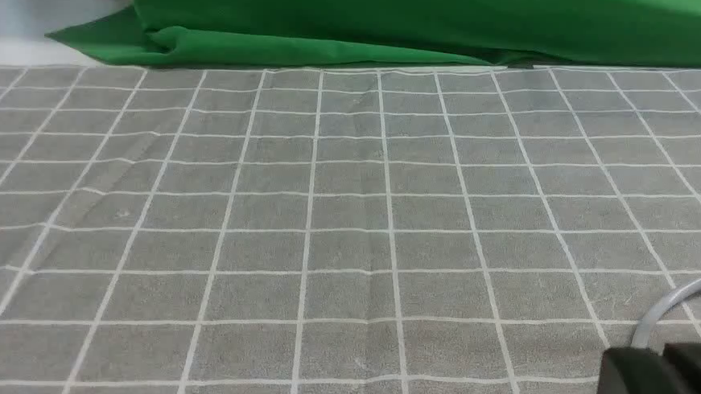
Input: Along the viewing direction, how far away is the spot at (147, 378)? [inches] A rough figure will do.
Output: around 13 in
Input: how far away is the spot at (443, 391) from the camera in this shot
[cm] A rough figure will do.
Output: around 31 cm
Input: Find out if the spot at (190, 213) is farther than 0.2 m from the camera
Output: yes
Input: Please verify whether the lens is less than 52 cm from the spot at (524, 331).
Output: yes
